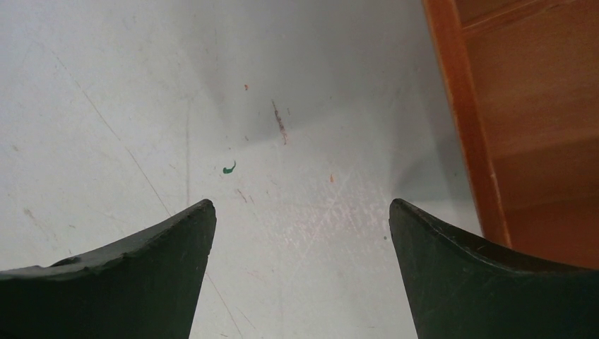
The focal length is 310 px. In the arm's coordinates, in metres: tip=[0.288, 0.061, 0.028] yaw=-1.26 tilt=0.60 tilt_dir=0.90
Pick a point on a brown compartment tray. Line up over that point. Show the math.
Brown compartment tray: pixel (537, 106)
Spot straight below the gripper: (315, 187)
Offset right in the image ≈ 0.092 m
Offset up in the image ≈ 0.050 m
Image right, in the arm's axes = (cos(yaw), sin(yaw)) = (cos(-1.26), sin(-1.26)) = (0.306, -0.952)
Image up, in the arm's axes = (-sin(yaw), cos(yaw)) = (0.952, 0.306)
Move = offset right × image right + offset up × image up = 0.092 × (0.306, -0.952) + 0.050 × (0.952, 0.306) = (0.076, -0.072) m
New position = tip + move = (0.288, 0.061) + (0.076, -0.072) = (0.364, -0.011) m
Distance to move = √(0.076² + (-0.072)²) = 0.105 m
Lined up before moving (within 0.02 m)? 0.105 ≥ 0.02, so no
